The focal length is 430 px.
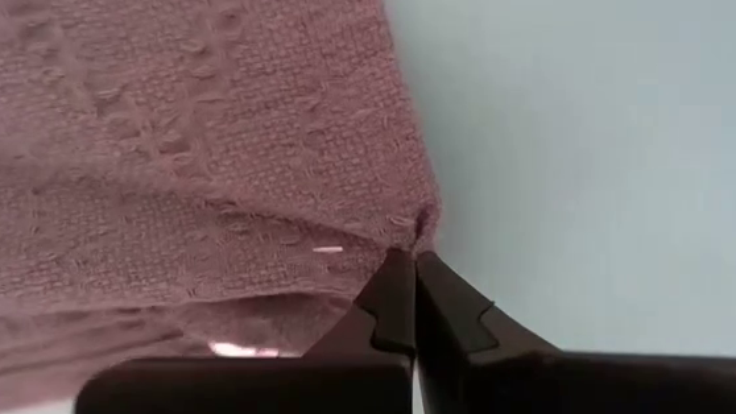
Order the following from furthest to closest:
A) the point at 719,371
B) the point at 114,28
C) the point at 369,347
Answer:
the point at 114,28 > the point at 369,347 > the point at 719,371

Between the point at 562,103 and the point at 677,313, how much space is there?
8.0 cm

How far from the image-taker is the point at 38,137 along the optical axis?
0.347 feet

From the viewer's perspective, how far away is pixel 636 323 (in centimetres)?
13.9

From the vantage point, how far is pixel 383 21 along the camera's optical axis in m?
0.107

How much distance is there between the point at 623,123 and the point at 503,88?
37mm

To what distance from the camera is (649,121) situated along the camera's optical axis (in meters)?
0.121

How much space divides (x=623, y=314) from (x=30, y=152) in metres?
0.178

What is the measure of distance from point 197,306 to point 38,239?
0.148ft

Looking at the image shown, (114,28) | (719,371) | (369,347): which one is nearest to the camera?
(719,371)

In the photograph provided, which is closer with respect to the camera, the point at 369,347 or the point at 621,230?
the point at 369,347

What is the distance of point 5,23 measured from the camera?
0.323 ft

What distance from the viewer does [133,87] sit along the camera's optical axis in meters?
0.105

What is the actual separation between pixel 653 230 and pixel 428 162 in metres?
0.075

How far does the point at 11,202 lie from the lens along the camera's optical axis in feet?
0.366

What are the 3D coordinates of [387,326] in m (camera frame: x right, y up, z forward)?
(0.003, -0.019, 0.067)

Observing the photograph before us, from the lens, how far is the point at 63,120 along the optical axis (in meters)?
0.105

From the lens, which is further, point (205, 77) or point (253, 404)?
point (205, 77)

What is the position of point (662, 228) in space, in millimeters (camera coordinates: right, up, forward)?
(90, -7, 130)

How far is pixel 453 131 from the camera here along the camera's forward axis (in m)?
0.119

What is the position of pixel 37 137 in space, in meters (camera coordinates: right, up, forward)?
(-0.084, 0.018, 0.106)

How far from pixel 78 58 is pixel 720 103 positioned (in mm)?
173
